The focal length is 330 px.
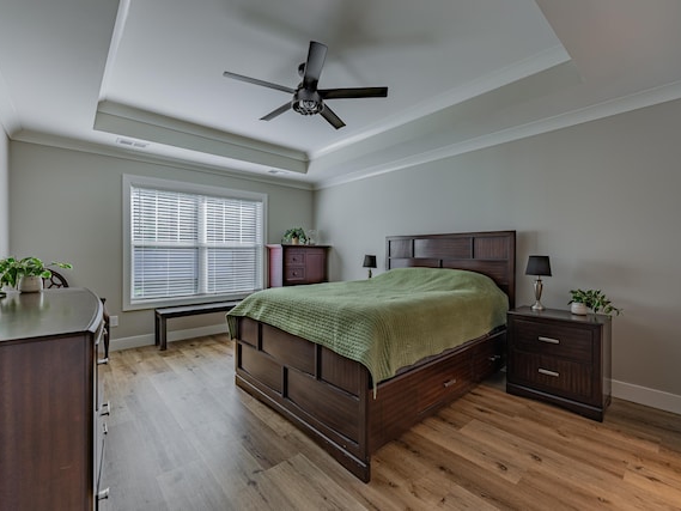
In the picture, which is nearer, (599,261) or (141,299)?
(599,261)

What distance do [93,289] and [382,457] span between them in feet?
13.3

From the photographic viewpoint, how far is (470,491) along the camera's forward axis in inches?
69.8

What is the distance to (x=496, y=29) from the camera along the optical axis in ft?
7.65

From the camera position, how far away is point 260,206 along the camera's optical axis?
5.72 meters

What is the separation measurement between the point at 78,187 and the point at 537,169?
527 centimetres

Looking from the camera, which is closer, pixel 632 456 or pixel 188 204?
pixel 632 456

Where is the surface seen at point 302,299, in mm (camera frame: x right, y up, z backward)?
(-290, -338, -2557)

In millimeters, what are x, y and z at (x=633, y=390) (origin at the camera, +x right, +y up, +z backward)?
(2517, -1160, -2810)

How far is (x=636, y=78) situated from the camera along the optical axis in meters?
2.50

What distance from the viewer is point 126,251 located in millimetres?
4438

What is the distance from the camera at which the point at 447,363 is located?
105 inches

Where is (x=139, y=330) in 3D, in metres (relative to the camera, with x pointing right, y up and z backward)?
(-2.69, -1.01, -4.53)

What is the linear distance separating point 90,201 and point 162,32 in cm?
271

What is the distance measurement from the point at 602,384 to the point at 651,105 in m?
2.32

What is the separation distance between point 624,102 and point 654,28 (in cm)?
101

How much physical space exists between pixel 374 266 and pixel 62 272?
3.88 metres

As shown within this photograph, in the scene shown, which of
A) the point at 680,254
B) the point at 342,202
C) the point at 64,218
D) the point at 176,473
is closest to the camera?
the point at 176,473

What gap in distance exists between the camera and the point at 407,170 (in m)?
4.70

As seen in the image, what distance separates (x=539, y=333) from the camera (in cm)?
281

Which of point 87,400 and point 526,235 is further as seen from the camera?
point 526,235

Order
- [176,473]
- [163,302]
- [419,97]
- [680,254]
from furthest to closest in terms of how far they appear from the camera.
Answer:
[163,302] → [419,97] → [680,254] → [176,473]

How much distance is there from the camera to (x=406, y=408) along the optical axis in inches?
90.4
